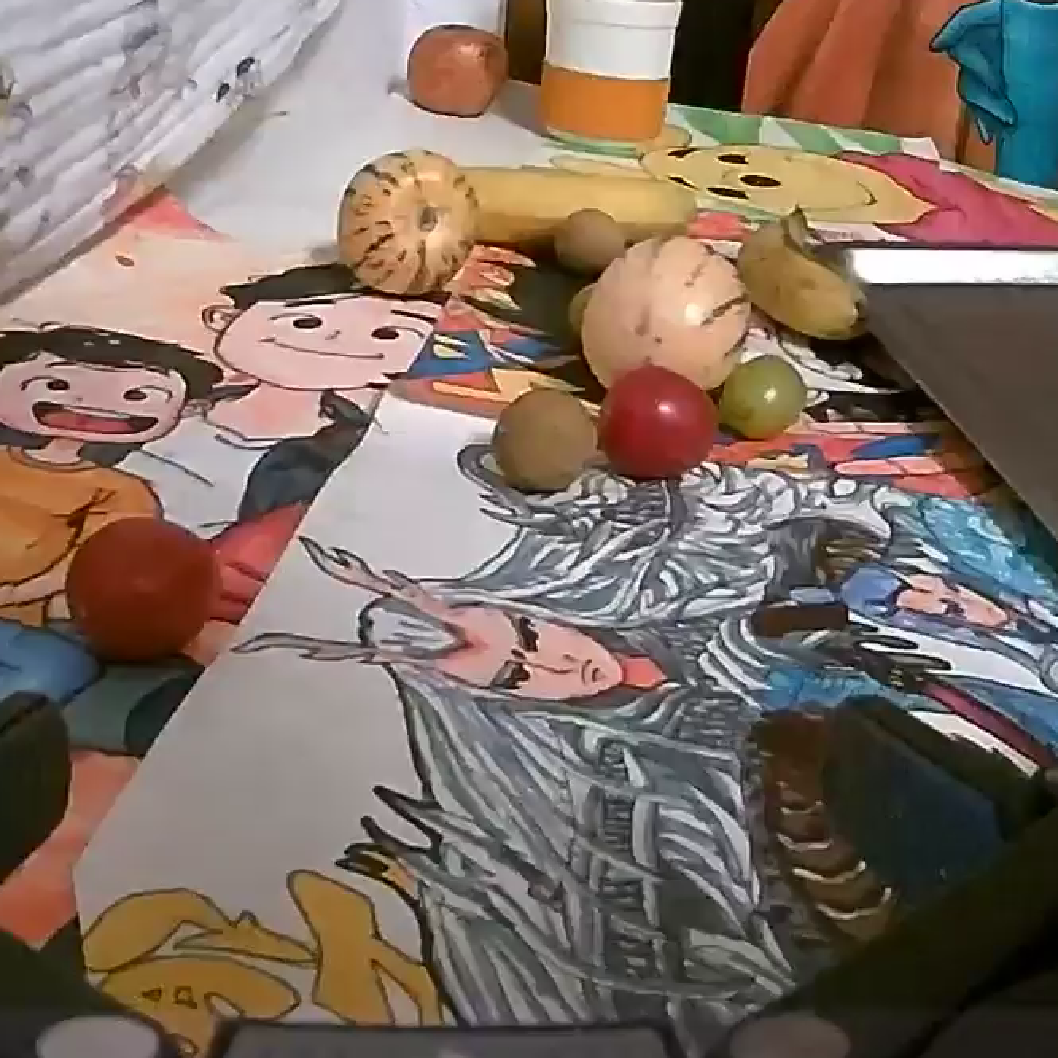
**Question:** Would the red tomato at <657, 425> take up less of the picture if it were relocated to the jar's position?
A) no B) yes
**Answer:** B

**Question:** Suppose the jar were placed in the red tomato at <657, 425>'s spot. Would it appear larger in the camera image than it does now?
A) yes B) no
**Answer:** A

